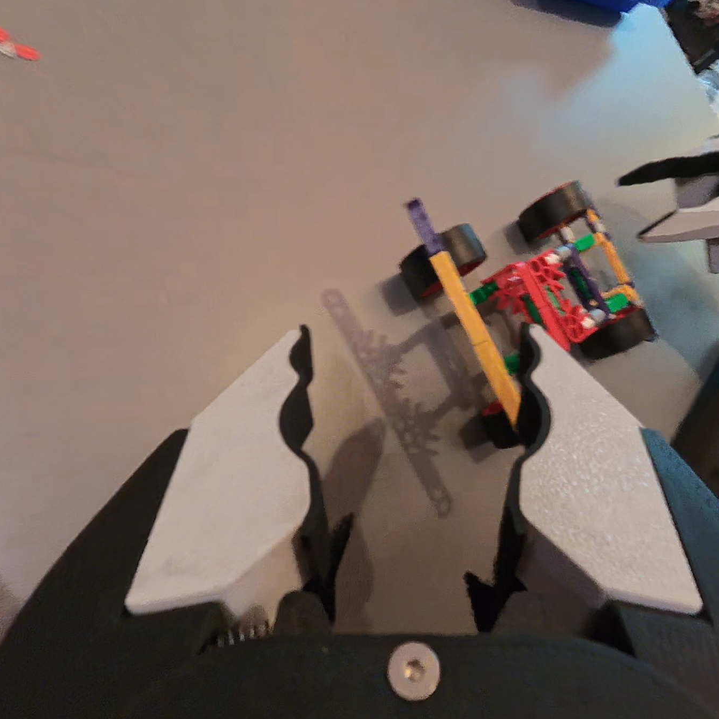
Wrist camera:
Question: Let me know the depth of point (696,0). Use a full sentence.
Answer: Measured from the camera, point (696,0) is 1269 mm away.

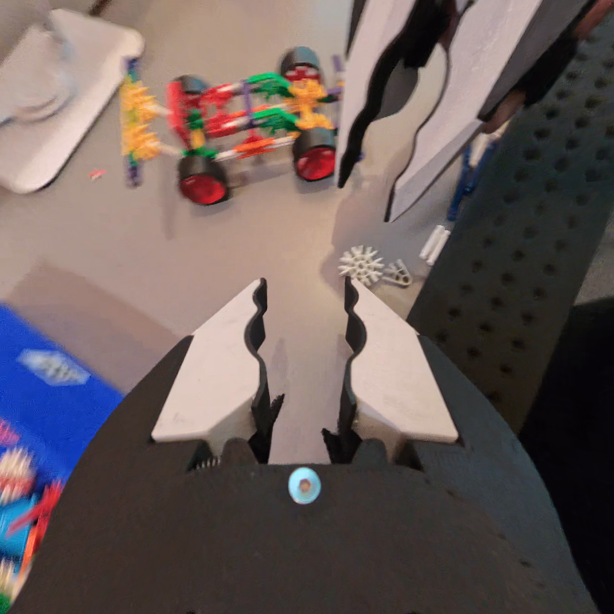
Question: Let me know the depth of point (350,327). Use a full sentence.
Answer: Measured from the camera, point (350,327) is 106 mm away.

